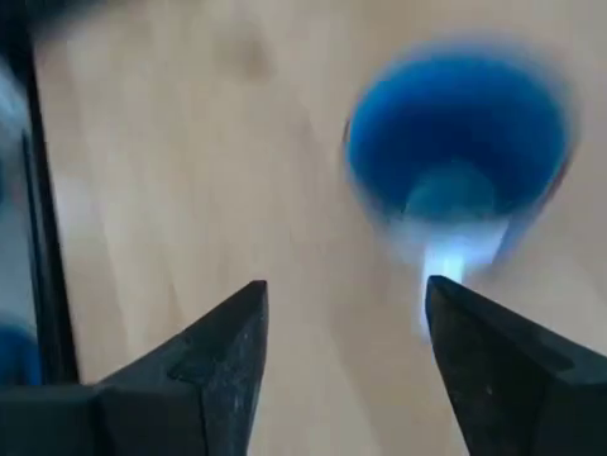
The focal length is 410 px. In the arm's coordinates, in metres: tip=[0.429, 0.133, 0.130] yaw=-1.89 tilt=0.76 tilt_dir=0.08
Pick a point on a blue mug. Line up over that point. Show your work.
Blue mug: at (458, 132)
Going straight down, the gripper lands at: (413, 336)
Offset right in the image ≈ 0.035 m
Offset up in the image ≈ 0.092 m
Image right, in the arm's axes = (cos(yaw), sin(yaw)) = (cos(-1.89), sin(-1.89)) = (-0.314, -0.949)
Image up, in the arm's axes = (-sin(yaw), cos(yaw)) = (0.949, -0.314)
Move = offset right * image right + offset up * image up = 0.035 * (-0.314, -0.949) + 0.092 * (0.949, -0.314) = (0.076, -0.062) m
Goal = tip + move = (0.429, 0.133) + (0.076, -0.062) = (0.505, 0.071) m
Distance to move = sqrt(0.076^2 + (-0.062)^2) = 0.098 m
Lined up before moving (within 0.02 m)? 0.098 >= 0.02, so no
